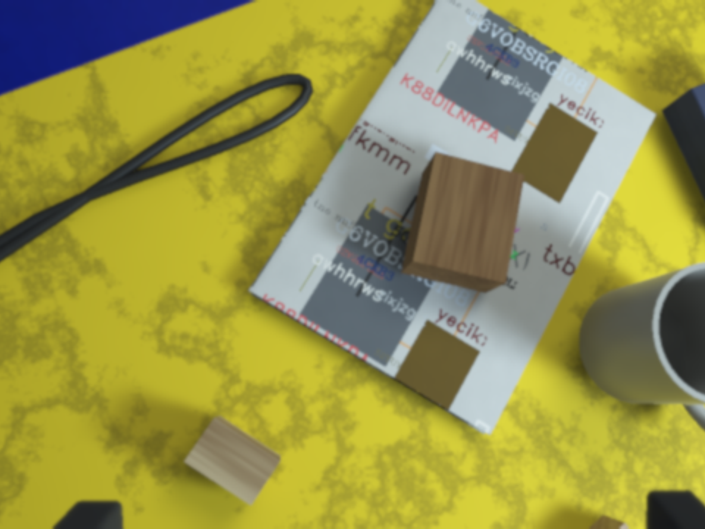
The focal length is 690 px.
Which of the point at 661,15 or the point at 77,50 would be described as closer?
the point at 661,15

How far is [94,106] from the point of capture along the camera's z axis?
41.2cm

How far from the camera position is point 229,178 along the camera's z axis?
0.412 meters

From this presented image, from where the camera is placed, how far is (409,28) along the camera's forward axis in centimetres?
44.2

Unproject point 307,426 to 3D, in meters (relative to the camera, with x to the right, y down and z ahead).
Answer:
(-0.025, 0.091, 0.390)

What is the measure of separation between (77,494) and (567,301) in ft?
0.976

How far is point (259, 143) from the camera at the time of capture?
0.418 m

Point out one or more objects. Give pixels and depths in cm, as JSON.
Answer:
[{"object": "block", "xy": [463, 224], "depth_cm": 36.9}, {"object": "book", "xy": [373, 188], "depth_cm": 40.7}, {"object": "mug", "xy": [698, 341], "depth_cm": 40.5}]

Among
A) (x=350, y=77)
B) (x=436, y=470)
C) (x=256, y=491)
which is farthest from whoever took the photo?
(x=350, y=77)

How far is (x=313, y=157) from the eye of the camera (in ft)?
1.376

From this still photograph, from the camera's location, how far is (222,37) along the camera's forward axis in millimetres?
428

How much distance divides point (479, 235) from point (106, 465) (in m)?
0.234

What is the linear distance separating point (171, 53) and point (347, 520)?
29.1 cm

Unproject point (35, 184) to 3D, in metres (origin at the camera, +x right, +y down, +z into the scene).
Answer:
(-0.177, -0.045, 0.400)

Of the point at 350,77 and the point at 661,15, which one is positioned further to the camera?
the point at 661,15

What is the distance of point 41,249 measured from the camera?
0.394 metres

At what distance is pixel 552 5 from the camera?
45.6 centimetres

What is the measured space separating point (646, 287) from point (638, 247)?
81 millimetres
